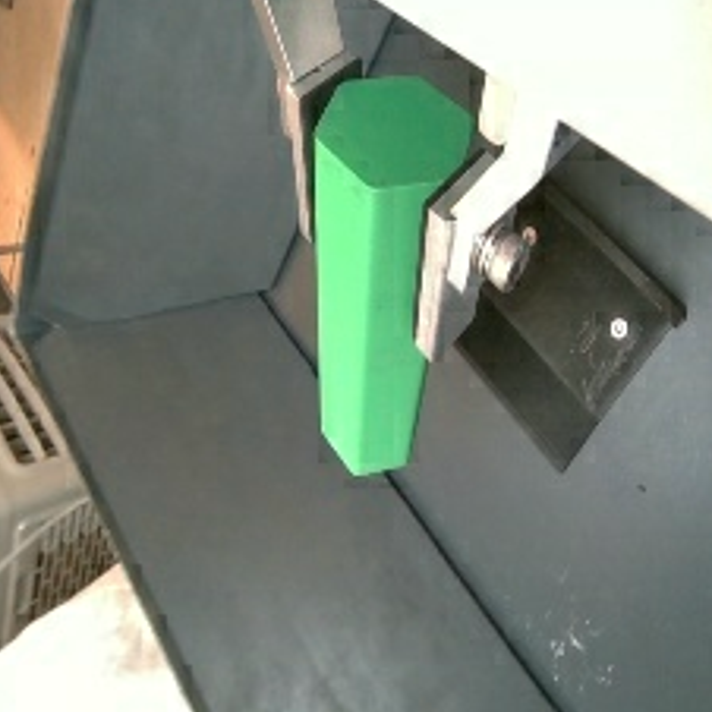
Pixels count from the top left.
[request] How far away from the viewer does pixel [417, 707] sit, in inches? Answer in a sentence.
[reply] Pixel [417, 707] appears at a camera distance of 14.6 in.
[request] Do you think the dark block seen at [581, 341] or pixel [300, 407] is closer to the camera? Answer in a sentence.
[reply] Of the dark block seen at [581, 341] and pixel [300, 407], nearest the camera position is the dark block seen at [581, 341].
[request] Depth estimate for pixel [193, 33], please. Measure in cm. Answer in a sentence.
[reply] The z-distance from the camera to pixel [193, 33] is 39.0 cm.
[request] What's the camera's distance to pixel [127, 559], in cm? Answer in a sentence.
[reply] Pixel [127, 559] is at a depth of 42.3 cm.
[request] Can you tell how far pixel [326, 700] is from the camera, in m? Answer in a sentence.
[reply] Pixel [326, 700] has a depth from the camera of 0.375 m.
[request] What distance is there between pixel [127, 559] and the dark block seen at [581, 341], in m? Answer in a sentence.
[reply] The Euclidean distance from pixel [127, 559] to the dark block seen at [581, 341] measures 0.389 m.
